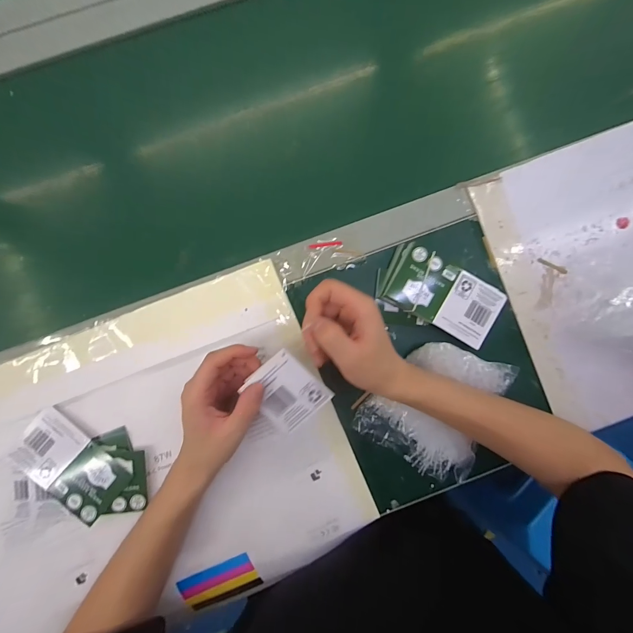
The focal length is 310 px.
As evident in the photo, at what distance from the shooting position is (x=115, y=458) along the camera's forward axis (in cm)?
34.7

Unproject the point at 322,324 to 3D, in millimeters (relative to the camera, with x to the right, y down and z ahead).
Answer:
(5, 7, 273)

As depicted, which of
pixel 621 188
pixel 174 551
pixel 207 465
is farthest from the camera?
pixel 621 188

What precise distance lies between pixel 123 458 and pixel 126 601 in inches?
5.22

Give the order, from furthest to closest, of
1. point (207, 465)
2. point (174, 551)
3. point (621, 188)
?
point (621, 188) > point (174, 551) > point (207, 465)

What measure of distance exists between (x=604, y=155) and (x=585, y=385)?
0.285 metres

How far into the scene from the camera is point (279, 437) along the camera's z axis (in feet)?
1.195

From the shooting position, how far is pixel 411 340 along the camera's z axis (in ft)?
1.225

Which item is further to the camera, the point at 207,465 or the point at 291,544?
the point at 291,544

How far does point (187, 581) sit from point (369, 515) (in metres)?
0.227

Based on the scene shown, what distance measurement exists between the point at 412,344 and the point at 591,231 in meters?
0.264

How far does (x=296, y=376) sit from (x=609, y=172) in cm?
46.2

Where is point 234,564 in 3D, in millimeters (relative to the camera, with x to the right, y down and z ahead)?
(-96, 293, 366)

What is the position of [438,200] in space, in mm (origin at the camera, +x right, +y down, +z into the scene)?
(147, -140, 373)

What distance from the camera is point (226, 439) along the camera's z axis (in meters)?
0.297

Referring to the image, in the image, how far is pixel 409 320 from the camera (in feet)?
1.229

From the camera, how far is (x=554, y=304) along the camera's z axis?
378mm

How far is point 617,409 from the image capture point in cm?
37.4

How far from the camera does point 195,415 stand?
0.966 ft

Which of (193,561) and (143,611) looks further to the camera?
(193,561)

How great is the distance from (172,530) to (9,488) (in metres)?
0.196

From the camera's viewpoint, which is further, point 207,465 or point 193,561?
point 193,561

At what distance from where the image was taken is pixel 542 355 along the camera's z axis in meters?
0.380
